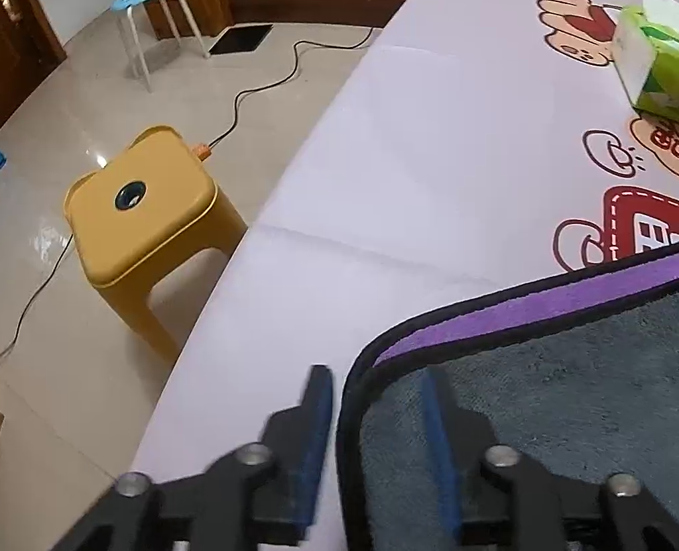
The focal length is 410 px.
The spot at pixel (579, 520) closer than the pink printed tablecloth near (441, 126)?

yes

Tell me the distance from the viewpoint to the yellow stool near (142, 218). Don't use digits.

sixty-five centimetres

How much extra distance from the camera does the spot at pixel (393, 80) have compared with the grey towel near (640, 397)? Don't use digits.

fourteen centimetres

